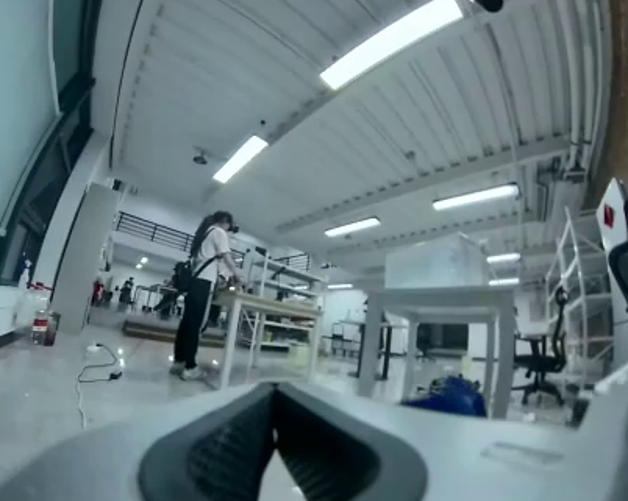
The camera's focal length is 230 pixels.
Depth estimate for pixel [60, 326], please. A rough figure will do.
I'd say 1.5 m.
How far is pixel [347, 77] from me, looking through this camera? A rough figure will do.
Estimated at 1.7 m.
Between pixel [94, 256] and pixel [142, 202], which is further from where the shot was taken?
Pixel [142, 202] is further.
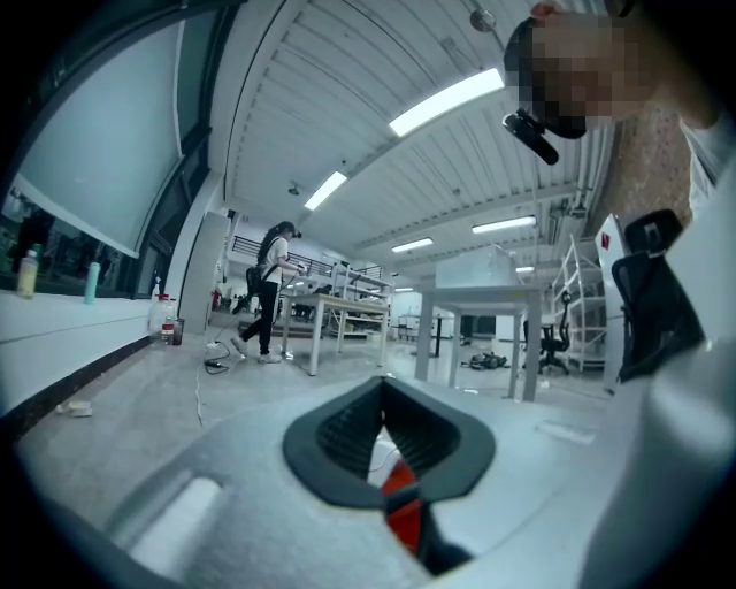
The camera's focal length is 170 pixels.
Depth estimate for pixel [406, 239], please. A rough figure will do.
I'd say 4.0 m.
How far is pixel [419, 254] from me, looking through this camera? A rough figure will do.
Estimated at 5.0 m.
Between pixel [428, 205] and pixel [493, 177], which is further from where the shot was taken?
Pixel [428, 205] is further.
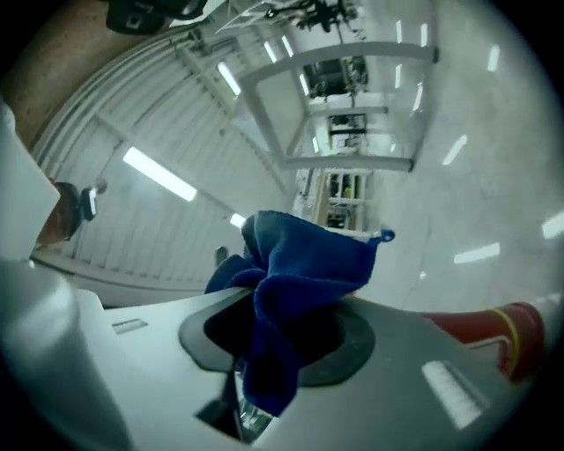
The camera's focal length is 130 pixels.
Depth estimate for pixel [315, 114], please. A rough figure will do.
I'd say 1.0 m.
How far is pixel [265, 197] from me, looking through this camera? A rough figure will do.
Estimated at 4.1 m.
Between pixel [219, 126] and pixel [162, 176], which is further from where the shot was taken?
Pixel [219, 126] is further.
